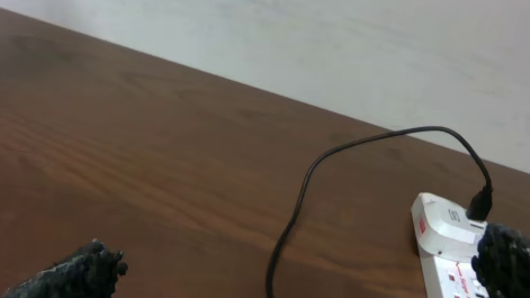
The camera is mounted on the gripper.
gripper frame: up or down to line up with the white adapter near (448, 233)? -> down
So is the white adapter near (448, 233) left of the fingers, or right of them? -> right
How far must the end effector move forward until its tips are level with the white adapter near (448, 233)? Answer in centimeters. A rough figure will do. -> 18
